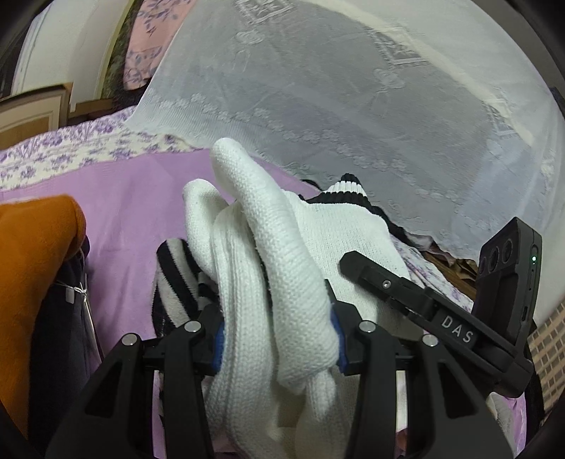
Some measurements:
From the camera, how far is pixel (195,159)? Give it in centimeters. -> approx. 50.4 cm
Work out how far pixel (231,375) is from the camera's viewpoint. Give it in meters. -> approx. 0.077 m
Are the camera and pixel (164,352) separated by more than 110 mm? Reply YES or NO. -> NO
